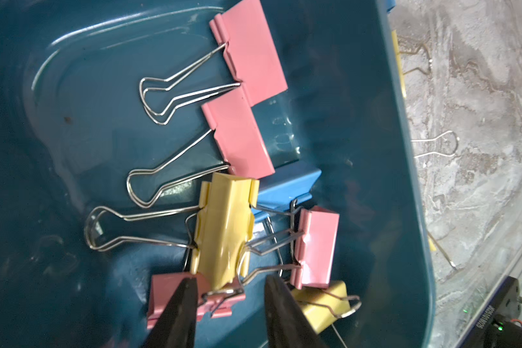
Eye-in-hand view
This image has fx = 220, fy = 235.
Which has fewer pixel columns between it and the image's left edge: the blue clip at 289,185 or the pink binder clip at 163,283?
the pink binder clip

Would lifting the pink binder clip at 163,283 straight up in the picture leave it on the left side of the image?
yes

